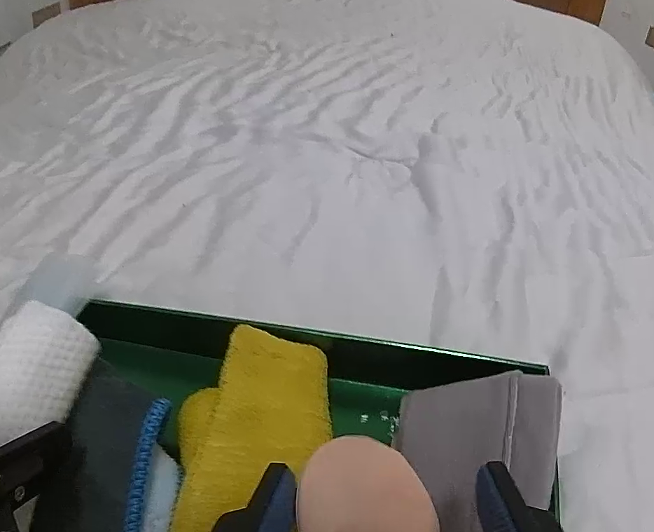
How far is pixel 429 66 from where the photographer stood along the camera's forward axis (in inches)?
23.39

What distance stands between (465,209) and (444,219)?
0.023 m

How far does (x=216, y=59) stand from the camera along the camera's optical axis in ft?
2.053

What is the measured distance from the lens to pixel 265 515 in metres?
0.086

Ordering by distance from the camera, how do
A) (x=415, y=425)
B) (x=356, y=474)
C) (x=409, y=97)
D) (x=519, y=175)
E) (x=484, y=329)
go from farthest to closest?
(x=409, y=97) > (x=519, y=175) > (x=484, y=329) > (x=415, y=425) > (x=356, y=474)

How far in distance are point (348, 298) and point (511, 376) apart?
0.345ft

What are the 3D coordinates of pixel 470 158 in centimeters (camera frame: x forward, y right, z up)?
(35.9, 12.0, 9.8)

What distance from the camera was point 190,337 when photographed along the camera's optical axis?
20.0 centimetres

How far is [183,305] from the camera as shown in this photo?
22.4 cm

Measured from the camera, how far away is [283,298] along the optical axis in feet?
0.745

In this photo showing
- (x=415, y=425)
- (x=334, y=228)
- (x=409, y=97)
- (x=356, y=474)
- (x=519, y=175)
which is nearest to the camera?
(x=356, y=474)

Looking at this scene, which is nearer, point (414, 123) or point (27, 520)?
point (27, 520)

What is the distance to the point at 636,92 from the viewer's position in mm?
640

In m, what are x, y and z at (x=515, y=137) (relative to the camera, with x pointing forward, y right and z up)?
(0.410, 0.187, 0.142)

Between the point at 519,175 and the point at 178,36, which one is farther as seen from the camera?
the point at 178,36

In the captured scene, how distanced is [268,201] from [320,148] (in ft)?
0.292

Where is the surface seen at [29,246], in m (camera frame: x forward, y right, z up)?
(0.272, -0.223, 0.028)

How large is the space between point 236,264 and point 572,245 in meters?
0.222

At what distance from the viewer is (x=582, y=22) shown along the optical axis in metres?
0.765

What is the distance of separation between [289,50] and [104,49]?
1.410 ft

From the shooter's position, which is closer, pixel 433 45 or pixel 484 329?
pixel 484 329

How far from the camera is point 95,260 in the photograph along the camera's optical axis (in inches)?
9.98

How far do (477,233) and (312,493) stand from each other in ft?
0.699
